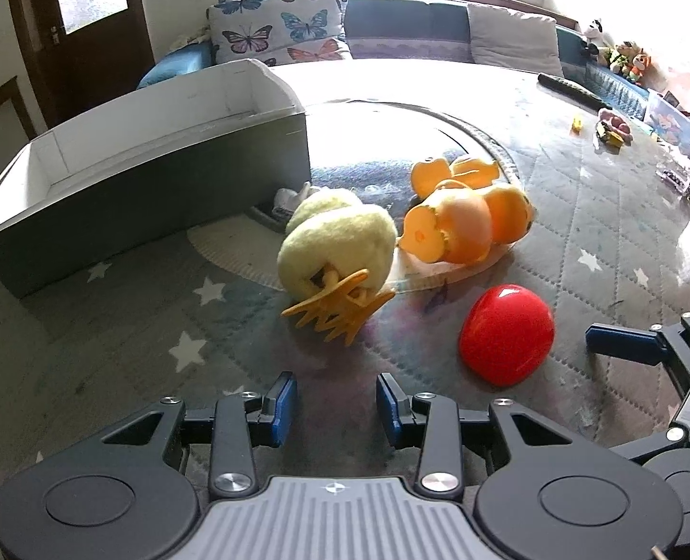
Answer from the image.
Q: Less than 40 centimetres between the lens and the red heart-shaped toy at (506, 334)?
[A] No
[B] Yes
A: [B]
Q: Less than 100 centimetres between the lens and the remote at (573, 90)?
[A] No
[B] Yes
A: [B]
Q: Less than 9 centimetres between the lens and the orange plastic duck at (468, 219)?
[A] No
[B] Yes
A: [A]
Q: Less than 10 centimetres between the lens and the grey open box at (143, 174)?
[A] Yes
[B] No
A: [B]
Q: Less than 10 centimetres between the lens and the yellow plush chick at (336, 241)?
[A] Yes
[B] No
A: [B]
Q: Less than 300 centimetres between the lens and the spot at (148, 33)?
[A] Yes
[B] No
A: [A]
